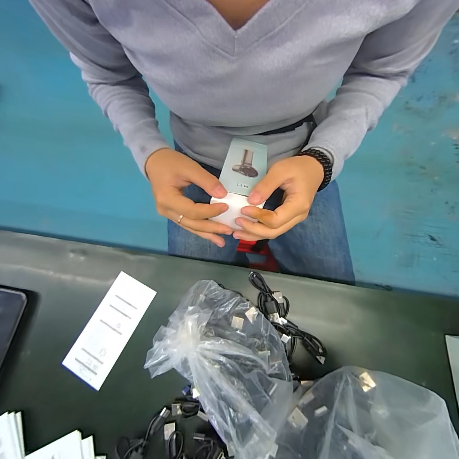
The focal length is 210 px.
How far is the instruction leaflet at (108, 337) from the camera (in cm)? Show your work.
Opposite edges: (138, 280), (79, 378)
True size ≈ 13.7 cm
Size in the image = √((138 - 79)² + (378 - 280)²) = 114 px
Depth = focal length · true size / size in the image = 210 · 13.7 / 114 = 25.2 cm
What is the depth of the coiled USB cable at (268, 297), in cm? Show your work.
Opposite edges: (248, 276), (288, 312)
True size ≈ 6.3 cm
Size in the image = √((288 - 248)² + (312 - 276)²) = 54 px
Depth = focal length · true size / size in the image = 210 · 6.3 / 54 = 24.5 cm
